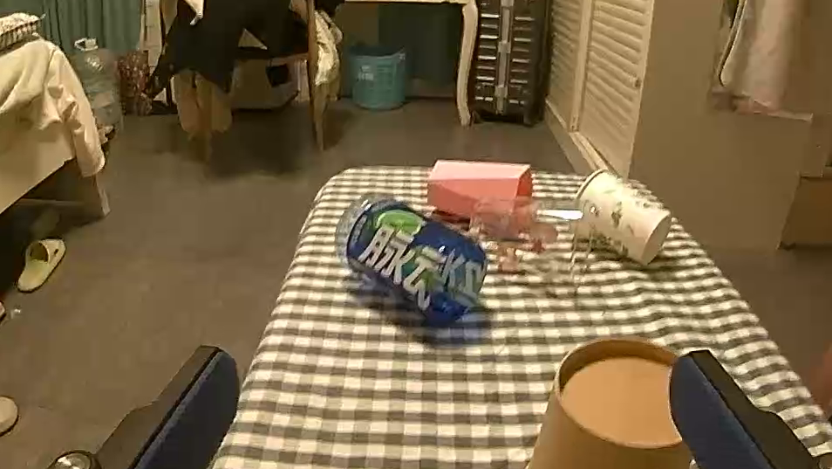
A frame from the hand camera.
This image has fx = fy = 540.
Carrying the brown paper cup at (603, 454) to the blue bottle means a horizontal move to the left in the frame.
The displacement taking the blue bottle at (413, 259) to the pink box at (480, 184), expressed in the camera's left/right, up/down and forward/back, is 2.1 inches right, 2.3 inches up and 5.7 inches forward.
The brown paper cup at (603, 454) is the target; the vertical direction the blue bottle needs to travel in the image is down.
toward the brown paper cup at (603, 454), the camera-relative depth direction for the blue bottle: closer
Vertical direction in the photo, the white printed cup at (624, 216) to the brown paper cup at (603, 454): down.
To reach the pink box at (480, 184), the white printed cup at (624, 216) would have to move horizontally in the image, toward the left.
